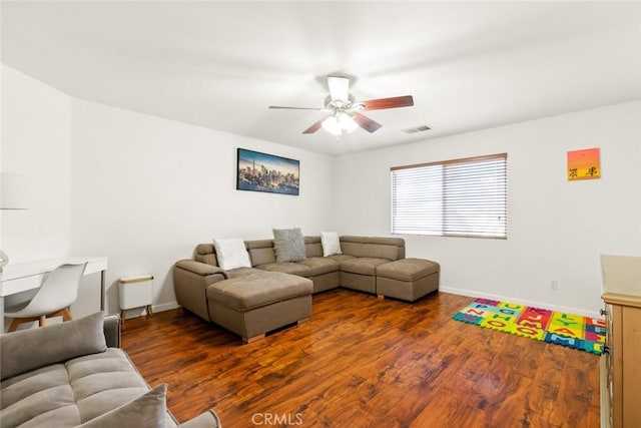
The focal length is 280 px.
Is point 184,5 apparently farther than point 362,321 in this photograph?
No

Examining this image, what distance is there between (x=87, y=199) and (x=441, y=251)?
4891 millimetres

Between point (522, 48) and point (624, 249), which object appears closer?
point (522, 48)

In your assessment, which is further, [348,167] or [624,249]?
[348,167]

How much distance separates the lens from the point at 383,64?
7.72 feet

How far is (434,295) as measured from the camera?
4406 mm

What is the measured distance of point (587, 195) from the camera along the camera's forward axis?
3.41m

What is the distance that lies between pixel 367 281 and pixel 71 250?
3772 mm

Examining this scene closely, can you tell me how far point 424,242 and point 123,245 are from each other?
4397mm

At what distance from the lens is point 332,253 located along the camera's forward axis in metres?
5.39

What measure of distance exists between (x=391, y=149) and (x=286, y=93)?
2.85m

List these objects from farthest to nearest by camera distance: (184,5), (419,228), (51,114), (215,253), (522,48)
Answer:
(419,228)
(215,253)
(51,114)
(522,48)
(184,5)

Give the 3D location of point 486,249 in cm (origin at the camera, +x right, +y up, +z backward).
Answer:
(246, -52, -418)

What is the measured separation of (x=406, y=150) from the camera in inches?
198

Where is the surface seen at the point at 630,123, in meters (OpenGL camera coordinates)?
(3.50, 1.02, -3.17)

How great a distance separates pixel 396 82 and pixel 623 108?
9.17ft

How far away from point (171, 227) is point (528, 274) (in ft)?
16.0

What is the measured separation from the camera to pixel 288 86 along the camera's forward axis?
2775 mm

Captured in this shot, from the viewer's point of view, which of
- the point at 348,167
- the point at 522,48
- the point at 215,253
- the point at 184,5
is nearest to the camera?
the point at 184,5

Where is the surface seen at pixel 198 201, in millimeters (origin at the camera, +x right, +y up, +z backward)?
(-1760, 174, -4062)

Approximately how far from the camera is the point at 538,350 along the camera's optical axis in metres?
2.56

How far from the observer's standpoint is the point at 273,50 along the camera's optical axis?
2174mm

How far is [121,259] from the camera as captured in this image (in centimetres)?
338
